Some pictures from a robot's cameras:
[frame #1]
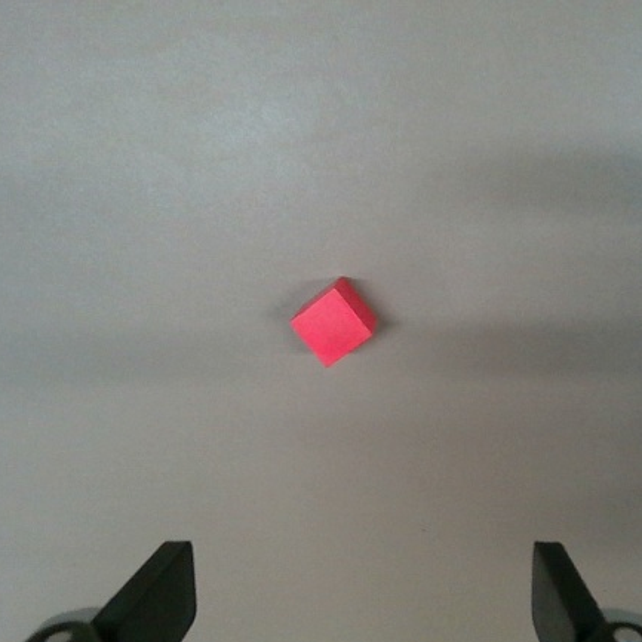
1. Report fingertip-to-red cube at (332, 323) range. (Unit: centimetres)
17.9 centimetres in a straight line.
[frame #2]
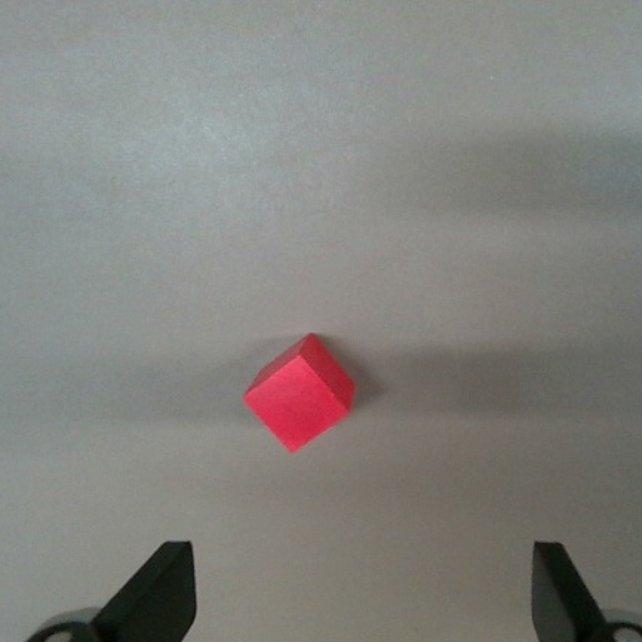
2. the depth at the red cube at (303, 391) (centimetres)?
It's 23.7 centimetres away.
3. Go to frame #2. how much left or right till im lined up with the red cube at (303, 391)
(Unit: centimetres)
Best guess: 3.0 centimetres to the left.
